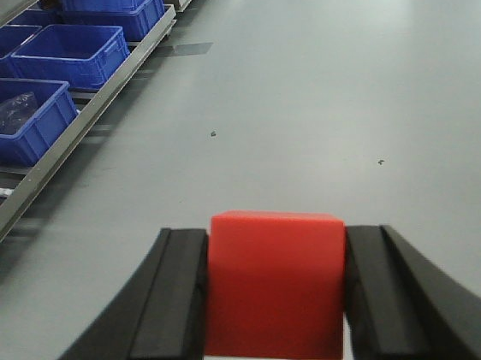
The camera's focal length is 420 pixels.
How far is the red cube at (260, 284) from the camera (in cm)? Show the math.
Actual span ≈ 3.5 cm
Opposite edges: (208, 283), (343, 287)
Span in pixels = √((343 - 208)² + (287 - 283)²) = 135 px
Distance from the camera = focal length × actual span / span in pixels = 420 × 3.5 / 135 = 10.9 cm
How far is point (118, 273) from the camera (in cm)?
141.4
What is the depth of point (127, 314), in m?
0.087
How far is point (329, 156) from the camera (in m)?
1.567
